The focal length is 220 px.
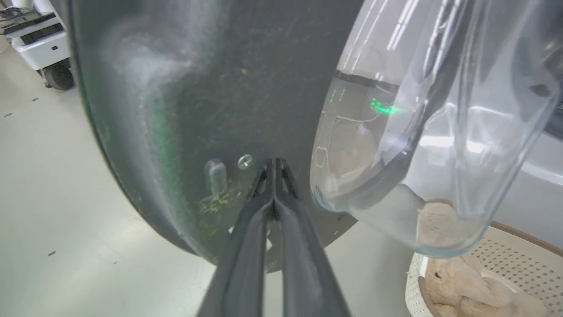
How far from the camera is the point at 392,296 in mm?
474

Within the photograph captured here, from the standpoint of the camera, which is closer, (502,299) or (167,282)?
(502,299)

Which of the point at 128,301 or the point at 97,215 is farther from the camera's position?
the point at 97,215

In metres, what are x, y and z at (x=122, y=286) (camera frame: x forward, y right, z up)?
(0.550, -0.415, -0.352)

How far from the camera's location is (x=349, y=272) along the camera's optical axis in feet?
1.712

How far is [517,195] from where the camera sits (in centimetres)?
43.1

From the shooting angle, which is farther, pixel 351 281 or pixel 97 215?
pixel 97 215

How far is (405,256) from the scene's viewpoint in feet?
1.733

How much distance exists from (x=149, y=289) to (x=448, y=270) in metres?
0.695

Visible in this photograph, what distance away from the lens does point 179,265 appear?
58.7cm

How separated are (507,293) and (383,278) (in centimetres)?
22.7

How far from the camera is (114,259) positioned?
59.3 cm

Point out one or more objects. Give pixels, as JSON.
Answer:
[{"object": "door", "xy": [198, 87]}]

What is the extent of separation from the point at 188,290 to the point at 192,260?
0.075 metres

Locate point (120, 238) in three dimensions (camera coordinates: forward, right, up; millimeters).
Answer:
(631, -475, -255)

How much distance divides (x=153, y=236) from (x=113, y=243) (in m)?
0.114

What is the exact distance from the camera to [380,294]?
1.579 ft

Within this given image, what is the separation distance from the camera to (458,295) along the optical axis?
37.6cm
